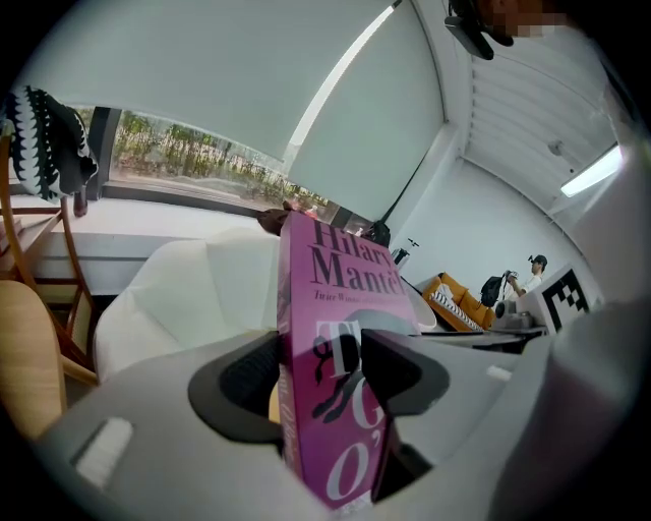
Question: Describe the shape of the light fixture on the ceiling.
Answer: It is a long, narrow rectangle.

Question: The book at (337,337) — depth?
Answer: 9.7 cm

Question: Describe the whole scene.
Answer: A gripper holds a pink book with its jaws in a bright room with white walls. Behind it are a white chair and a window with pale blinds, with wooden chairs on the left. On the right, a person in a dark cap is in the background near an orange-brown sofa and a black-and-white marker.

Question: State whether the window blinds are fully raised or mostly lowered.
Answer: Mostly lowered

